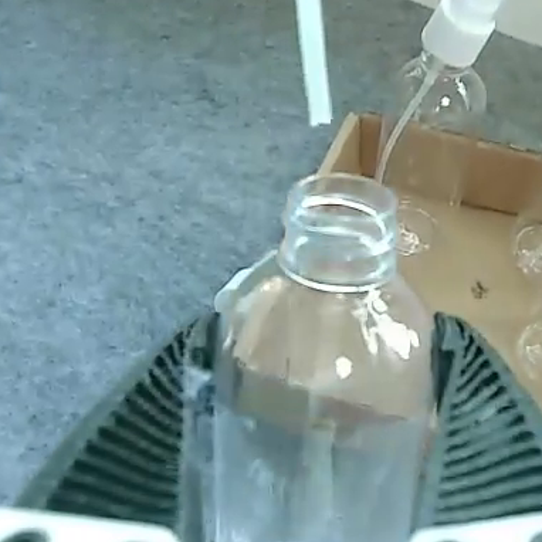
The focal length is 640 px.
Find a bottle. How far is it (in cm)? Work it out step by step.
Position in the image: (322, 397)
Endpoints: (217, 362), (430, 362)
Size in the image = 430 − 217 = 213 px
True size ≈ 3.8 cm
Depth = focal length × true size ÷ size in the image = 640 × 3.8 ÷ 213 = 11.4 cm
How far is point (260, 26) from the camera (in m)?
0.45
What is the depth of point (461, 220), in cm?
33.0
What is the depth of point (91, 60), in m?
0.41
